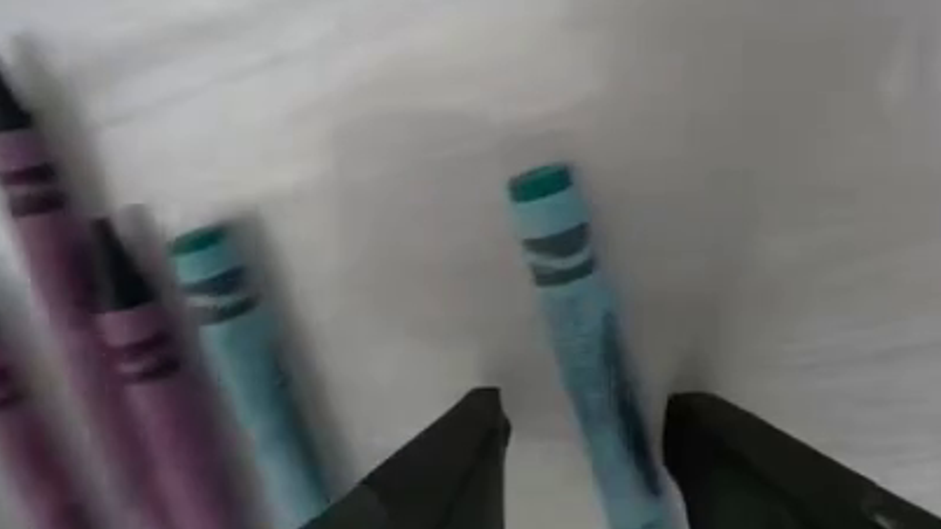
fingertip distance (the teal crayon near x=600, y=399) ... 0.005 m
